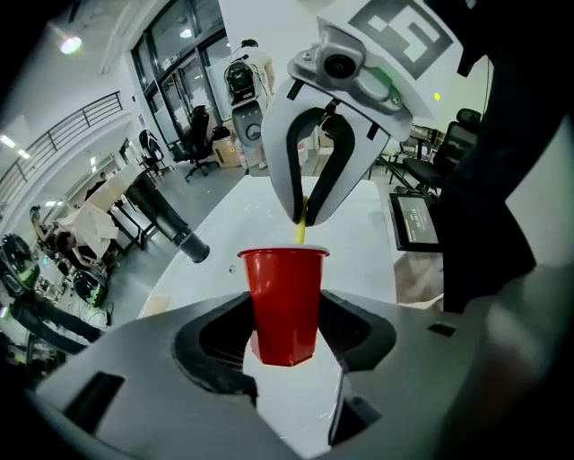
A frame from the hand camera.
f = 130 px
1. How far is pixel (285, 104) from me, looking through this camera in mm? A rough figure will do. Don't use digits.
Seventy-six millimetres.
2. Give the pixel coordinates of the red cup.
(285, 301)
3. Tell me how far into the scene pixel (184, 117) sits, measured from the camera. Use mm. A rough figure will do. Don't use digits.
Two thousand three hundred forty-eight millimetres.
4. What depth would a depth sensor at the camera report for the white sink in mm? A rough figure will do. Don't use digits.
Can't see any white sink.
